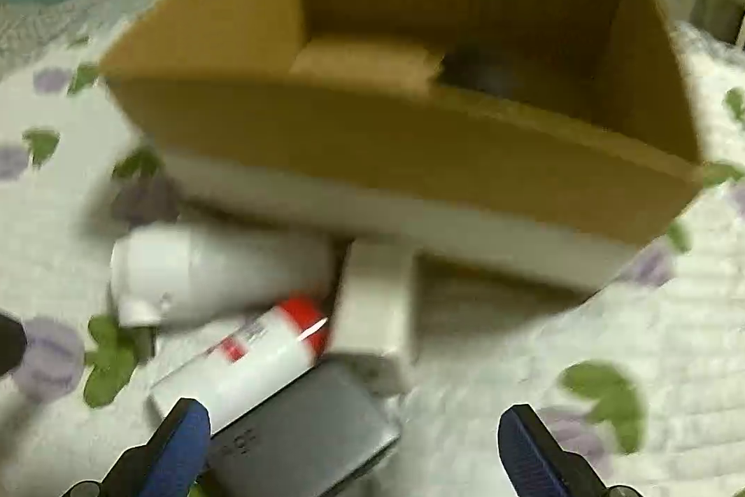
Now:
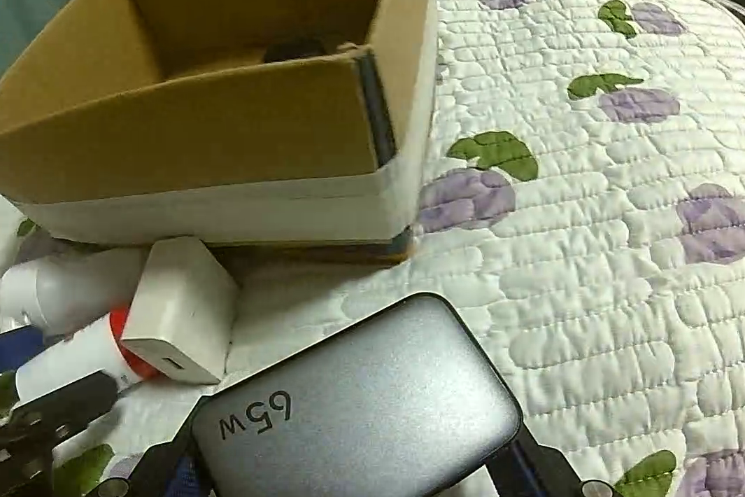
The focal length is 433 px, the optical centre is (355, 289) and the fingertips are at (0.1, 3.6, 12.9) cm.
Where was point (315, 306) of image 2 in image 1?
[512, 334]
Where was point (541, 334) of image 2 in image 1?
[692, 388]
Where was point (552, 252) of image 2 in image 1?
[698, 322]
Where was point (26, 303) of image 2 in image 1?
[171, 282]
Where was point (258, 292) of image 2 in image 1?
[442, 307]
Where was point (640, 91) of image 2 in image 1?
out of view
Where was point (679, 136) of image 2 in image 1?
out of view
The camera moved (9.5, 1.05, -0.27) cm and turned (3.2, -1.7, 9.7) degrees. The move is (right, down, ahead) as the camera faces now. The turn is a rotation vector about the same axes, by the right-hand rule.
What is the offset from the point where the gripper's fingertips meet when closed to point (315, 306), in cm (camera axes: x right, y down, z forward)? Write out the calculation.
In image 1: (512, 334)
Lens distortion: small
With the camera's turn undone = (512, 334) rotated by (-3.2, 1.7, -9.7) degrees = (535, 330)
Disparity in x = 535 - 315 = 220 px
Pixels from centre = 535 - 355 = 180 px
Depth = (focal length * move right - pixels from centre * move ahead) / disparity = (433 * 9.5 - 180 * (-0.27)) / 220 = (4113.5 - (-48.6)) / 220 = 4162.1 / 220 = 18.9 cm
Right of the camera = (x - centre x) * depth / focal length = (315 - 355) * 18.9 / 433 = -1.7 cm
Down from the camera = (y - centre y) * depth / focal length = (306 - 289) * 18.9 / 433 = 0.7 cm
From the fingertips = (right, down, depth) - fingertips = (-1.7, 0.7, 18.9) - (0.1, 3.6, 12.9) = (-1.8, -2.9, 6.0) cm
Would closing now pinch that exact spot? no
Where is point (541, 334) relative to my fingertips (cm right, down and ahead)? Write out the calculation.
In image 1: (692, 388)
Lens distortion: too large to triangulate
Depth by eye ≈ 14.2 cm
Right of the camera ≈ 6.6 cm
Down from the camera ≈ 1.6 cm
From the fingertips = (right, down, depth) - fingertips = (6.6, 1.6, 14.2) - (0.1, 3.6, 12.9) = (6.5, -2.0, 1.3) cm
Would closing now pinch that exact spot? no
